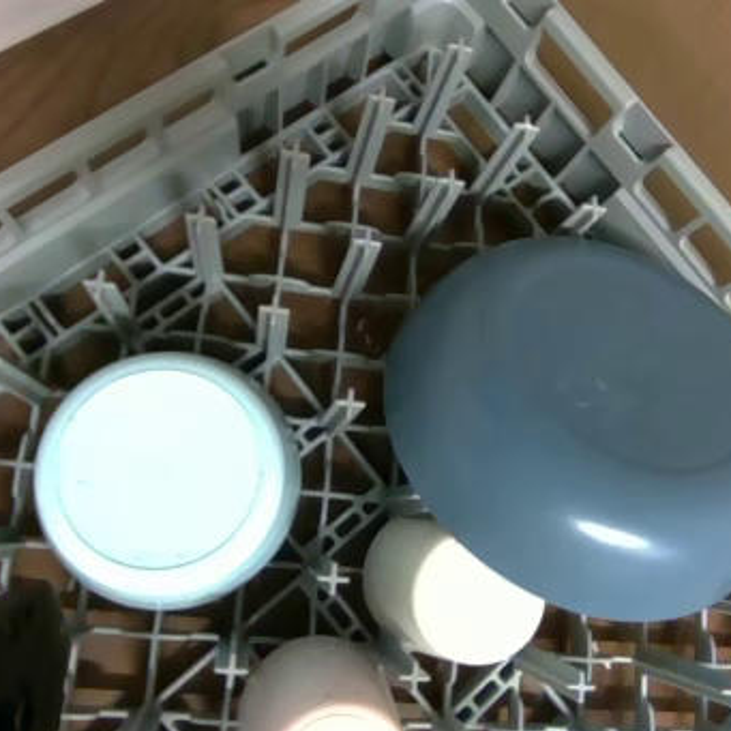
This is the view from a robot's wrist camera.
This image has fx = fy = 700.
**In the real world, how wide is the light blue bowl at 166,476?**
Approximately 4.0 inches

